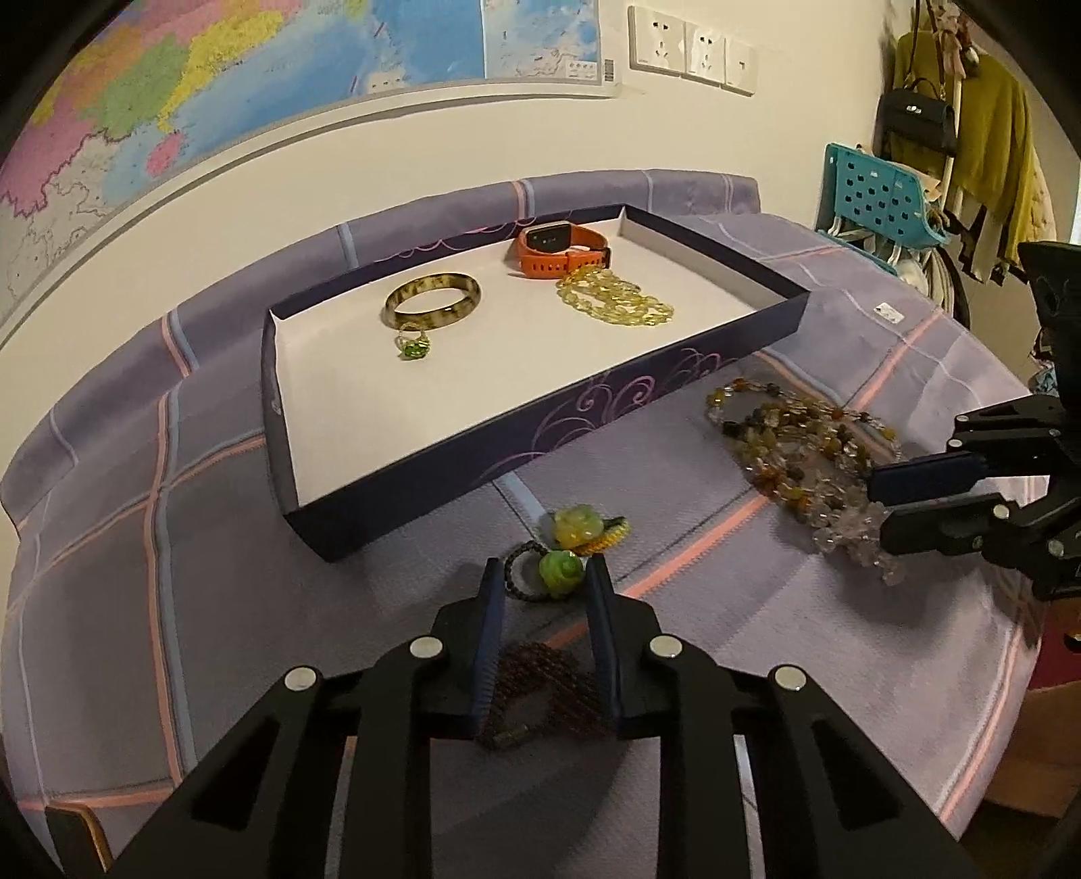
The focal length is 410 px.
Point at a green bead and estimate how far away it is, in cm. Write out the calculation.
Position in the image: (561, 568)
Opposite edges: (552, 552), (572, 591)
Apparent span = √((572 − 552)² + (591 − 552)²) = 44 px
Actual span ≈ 1.4 cm
Distance = focal length × actual span ÷ apparent span = 410 × 1.4 ÷ 44 = 13.0 cm
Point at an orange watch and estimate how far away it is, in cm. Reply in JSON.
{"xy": [546, 254], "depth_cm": 25.4}
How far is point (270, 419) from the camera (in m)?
0.14
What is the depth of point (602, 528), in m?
0.14
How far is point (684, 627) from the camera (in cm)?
11.9
